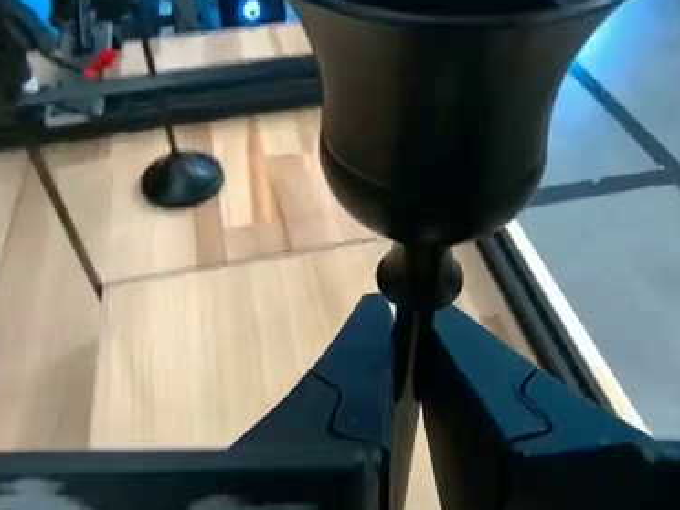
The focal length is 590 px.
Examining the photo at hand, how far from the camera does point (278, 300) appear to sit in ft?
1.163

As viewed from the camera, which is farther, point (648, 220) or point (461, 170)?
point (648, 220)

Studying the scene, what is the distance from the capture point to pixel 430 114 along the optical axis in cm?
6.9

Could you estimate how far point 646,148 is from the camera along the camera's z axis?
1706 millimetres

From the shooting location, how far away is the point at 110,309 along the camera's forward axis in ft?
1.162

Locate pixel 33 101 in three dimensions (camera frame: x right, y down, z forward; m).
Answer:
(-0.275, -0.138, 0.540)

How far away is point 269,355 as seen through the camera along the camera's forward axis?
0.328 meters

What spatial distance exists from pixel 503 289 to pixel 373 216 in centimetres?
33.3

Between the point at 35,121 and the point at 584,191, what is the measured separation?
140.7cm

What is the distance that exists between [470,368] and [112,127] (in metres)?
0.538

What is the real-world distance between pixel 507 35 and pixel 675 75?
2311 mm

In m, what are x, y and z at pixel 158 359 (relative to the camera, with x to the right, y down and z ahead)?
(-0.098, 0.056, 0.330)

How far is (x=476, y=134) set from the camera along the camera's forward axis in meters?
0.071

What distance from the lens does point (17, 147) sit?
0.544 meters

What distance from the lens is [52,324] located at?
0.407m

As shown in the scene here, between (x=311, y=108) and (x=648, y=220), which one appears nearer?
(x=311, y=108)

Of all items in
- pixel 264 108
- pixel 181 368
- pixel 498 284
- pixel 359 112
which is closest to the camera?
pixel 359 112
